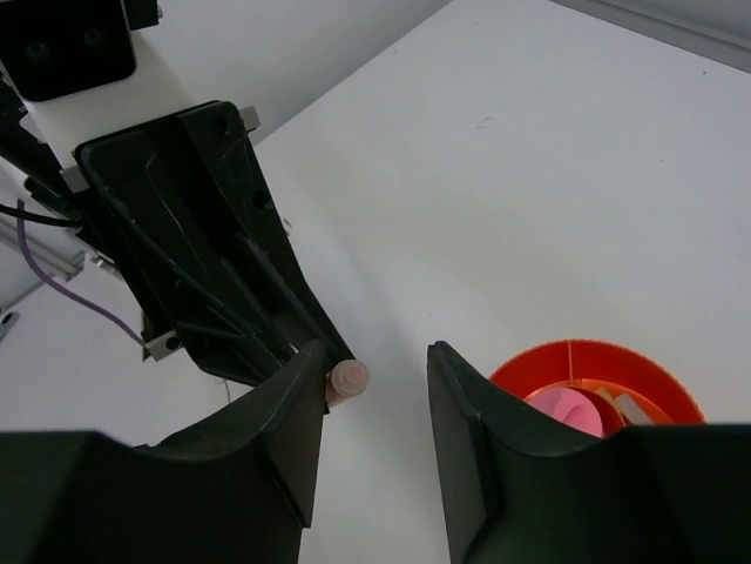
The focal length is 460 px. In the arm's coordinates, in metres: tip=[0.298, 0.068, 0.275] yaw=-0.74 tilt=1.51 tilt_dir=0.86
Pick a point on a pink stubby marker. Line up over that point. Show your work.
Pink stubby marker: pixel (565, 404)
Going straight down, the gripper lands at: (537, 514)
Gap right in the picture ≈ 0.046 m
Gap up in the picture ≈ 0.023 m
Picture right, in the arm's axes = (cos(yaw), sin(yaw)) = (cos(-0.74), sin(-0.74)) = (0.738, -0.674)
Picture up, in the arm's axes = (-sin(yaw), cos(yaw)) = (0.674, 0.738)
Move = gap right · picture right + gap up · picture up = 0.046 · (0.738, -0.674) + 0.023 · (0.674, 0.738) = (0.049, -0.014) m
Goal = tip + move = (0.298, 0.068) + (0.049, -0.014) = (0.347, 0.054) m
Length of the move = √(0.049² + (-0.014)²) = 0.051 m
Lined up before moving (within 0.02 m)? 0.051 ≥ 0.02, so no
